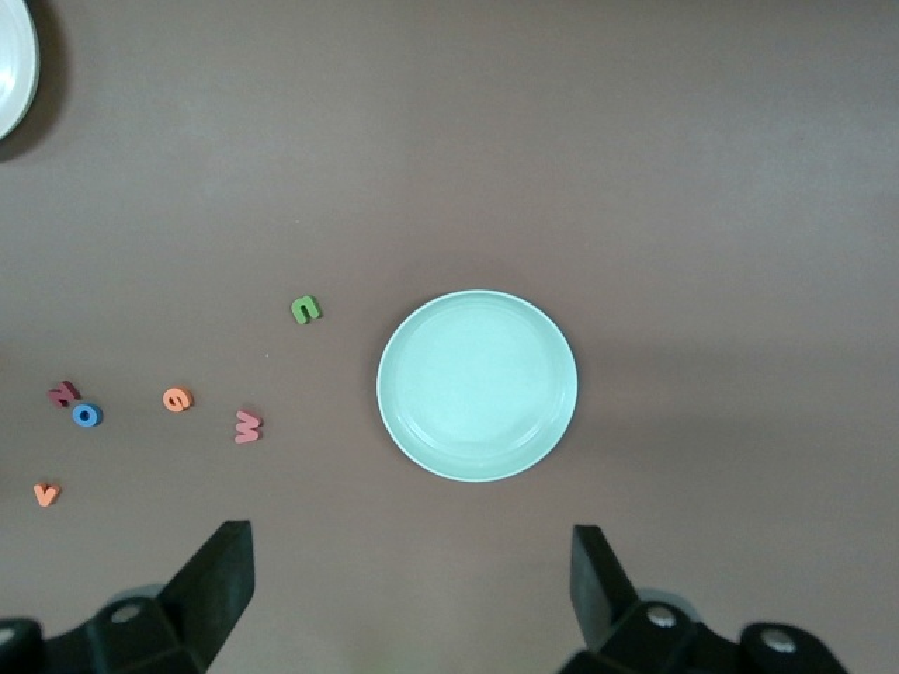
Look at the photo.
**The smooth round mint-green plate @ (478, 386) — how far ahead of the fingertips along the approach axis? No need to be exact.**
39 cm

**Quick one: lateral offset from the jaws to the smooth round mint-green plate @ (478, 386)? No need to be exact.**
right by 4 cm

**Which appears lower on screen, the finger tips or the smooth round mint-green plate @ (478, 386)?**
the finger tips

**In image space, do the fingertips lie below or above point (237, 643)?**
above

